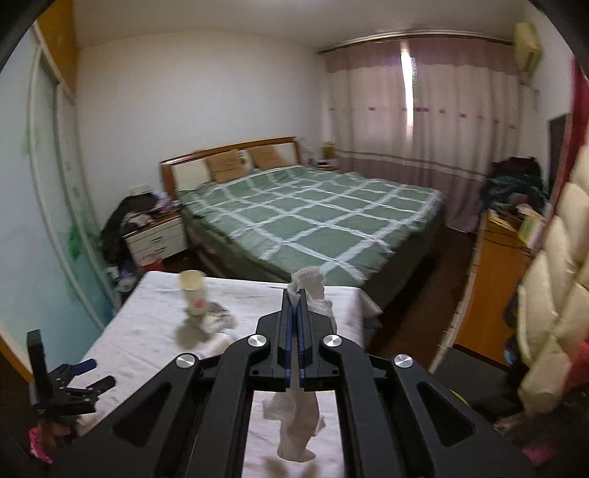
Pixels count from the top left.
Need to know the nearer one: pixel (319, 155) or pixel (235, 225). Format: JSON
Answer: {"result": "pixel (235, 225)"}
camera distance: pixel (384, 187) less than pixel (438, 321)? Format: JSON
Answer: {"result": false}
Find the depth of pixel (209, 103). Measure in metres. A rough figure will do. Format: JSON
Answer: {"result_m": 2.2}
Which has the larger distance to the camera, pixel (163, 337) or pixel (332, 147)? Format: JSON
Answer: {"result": "pixel (332, 147)"}
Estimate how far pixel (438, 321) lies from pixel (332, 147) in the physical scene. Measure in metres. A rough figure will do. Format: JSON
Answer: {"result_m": 3.0}
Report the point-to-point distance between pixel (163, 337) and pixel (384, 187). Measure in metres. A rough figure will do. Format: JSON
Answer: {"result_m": 2.0}
